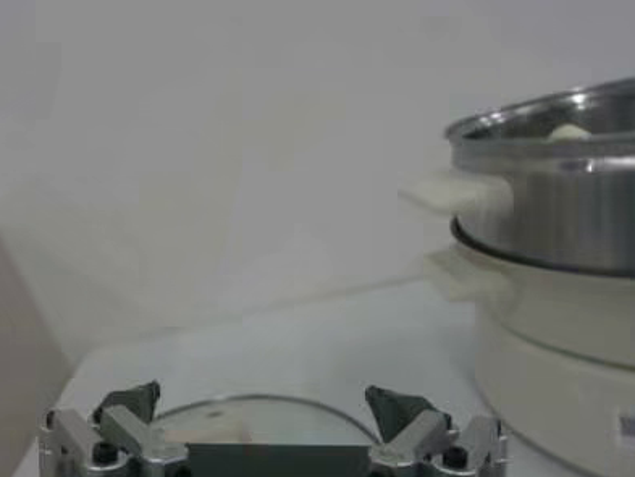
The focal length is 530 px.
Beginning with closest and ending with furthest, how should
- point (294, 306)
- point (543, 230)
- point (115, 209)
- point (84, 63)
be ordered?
point (543, 230), point (84, 63), point (115, 209), point (294, 306)

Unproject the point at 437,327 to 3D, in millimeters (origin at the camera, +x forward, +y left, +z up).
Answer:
(589, -125, -96)

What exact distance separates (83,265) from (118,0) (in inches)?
12.59

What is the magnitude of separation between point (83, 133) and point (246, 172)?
0.202 meters

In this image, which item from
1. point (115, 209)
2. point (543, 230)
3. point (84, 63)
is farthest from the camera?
point (115, 209)

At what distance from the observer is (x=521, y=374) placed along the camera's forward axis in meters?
0.379

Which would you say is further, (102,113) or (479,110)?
(479,110)

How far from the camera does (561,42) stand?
666 mm

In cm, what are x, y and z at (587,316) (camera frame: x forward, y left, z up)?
(32.3, -15.2, -4.5)

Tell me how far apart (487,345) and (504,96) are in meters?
0.368

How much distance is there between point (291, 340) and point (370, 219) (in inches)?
7.39

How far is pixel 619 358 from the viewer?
0.319 meters

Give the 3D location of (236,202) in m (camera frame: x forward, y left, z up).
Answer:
(0.659, 0.102, 0.044)

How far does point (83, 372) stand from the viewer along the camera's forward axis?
606 mm

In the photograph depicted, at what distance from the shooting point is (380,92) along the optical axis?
65.0cm

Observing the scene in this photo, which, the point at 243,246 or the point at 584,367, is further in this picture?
the point at 243,246

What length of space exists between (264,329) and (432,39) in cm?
39.1

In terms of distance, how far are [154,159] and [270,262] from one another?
0.639 feet

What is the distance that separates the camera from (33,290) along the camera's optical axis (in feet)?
2.134

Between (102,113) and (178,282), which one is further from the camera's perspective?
(178,282)

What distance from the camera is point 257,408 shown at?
19.00 inches

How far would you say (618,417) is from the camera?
0.329 meters

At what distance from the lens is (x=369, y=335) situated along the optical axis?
59.1 centimetres
